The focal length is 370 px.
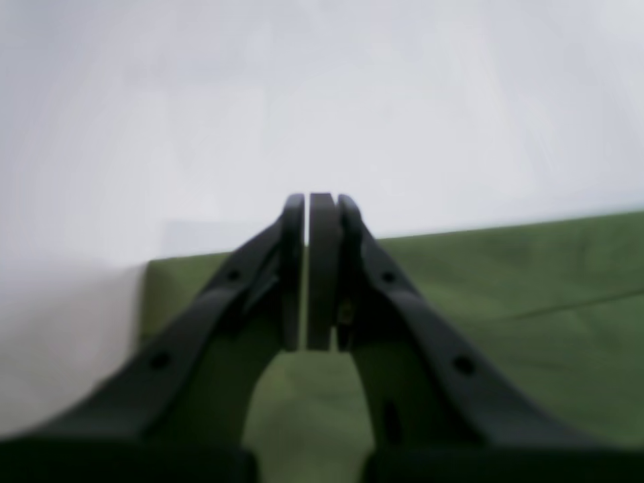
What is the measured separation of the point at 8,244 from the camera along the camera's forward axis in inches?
7.36

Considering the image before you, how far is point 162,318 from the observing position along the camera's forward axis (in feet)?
0.55

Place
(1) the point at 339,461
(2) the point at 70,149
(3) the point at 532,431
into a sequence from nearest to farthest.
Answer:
(3) the point at 532,431 → (1) the point at 339,461 → (2) the point at 70,149

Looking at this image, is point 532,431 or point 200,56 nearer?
point 532,431

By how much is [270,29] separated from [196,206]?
13.8 centimetres

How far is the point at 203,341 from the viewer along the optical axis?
65mm

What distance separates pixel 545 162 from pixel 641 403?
0.12 m

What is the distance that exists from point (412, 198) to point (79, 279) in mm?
173

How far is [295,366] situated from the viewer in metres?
0.16

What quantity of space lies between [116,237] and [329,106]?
0.457 feet

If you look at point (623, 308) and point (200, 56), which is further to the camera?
point (200, 56)

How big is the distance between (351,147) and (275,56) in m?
0.09

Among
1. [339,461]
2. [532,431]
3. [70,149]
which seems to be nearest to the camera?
[532,431]

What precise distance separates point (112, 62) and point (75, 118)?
0.05 metres

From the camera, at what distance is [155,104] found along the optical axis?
0.728ft

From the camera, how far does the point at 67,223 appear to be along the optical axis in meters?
0.19

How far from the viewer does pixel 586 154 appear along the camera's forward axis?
0.651 ft

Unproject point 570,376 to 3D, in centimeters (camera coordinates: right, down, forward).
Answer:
(10.6, 5.8, 15.7)

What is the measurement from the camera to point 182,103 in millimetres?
222

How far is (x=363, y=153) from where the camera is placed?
20.3cm

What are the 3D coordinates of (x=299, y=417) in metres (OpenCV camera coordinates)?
(-0.009, 0.073, 0.151)

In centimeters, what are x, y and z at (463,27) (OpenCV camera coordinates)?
(9.1, -13.8, 23.7)

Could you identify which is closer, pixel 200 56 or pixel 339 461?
pixel 339 461
